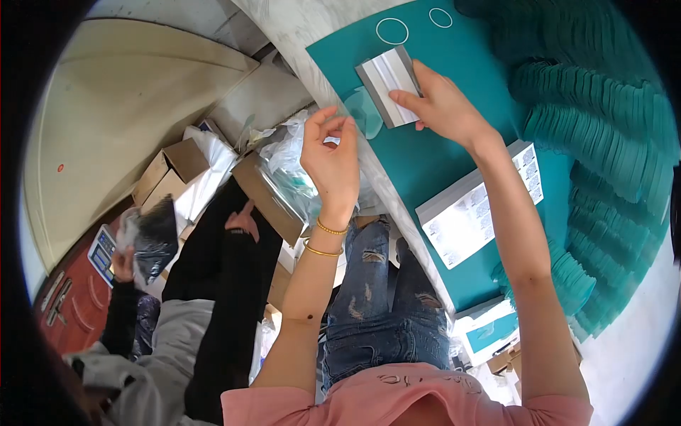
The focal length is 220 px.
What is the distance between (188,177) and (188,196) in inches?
12.98

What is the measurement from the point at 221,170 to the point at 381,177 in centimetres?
89.3

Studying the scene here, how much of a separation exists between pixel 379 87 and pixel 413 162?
125 millimetres

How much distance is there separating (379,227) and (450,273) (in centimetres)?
31.5

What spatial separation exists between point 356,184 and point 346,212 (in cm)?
3.6

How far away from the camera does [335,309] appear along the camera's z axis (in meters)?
0.515

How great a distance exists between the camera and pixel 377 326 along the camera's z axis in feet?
1.505

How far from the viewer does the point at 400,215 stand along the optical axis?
371 mm

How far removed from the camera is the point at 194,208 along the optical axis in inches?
37.24

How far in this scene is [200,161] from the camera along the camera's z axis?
80.2 cm

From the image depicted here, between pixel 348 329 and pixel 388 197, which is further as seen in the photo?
pixel 348 329

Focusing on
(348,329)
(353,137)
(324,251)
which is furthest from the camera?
(348,329)

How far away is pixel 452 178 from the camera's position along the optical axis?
13.41 inches

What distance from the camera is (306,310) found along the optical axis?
0.975ft

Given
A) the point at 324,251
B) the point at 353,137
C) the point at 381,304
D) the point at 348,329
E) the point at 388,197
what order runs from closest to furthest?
1. the point at 353,137
2. the point at 324,251
3. the point at 388,197
4. the point at 348,329
5. the point at 381,304

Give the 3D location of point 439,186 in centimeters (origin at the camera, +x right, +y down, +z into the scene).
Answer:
(14.2, -4.9, 34.7)

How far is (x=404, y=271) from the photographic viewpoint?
80.9 centimetres

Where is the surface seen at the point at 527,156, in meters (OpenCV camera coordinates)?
(0.301, -0.102, 0.281)

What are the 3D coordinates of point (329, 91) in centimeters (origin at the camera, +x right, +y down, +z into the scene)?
(-3.5, -16.9, 26.4)

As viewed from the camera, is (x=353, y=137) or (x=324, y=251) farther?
(x=324, y=251)

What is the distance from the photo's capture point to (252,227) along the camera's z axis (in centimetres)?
49.5

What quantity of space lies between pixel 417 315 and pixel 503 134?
0.496 metres

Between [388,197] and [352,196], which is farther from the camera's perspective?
[388,197]
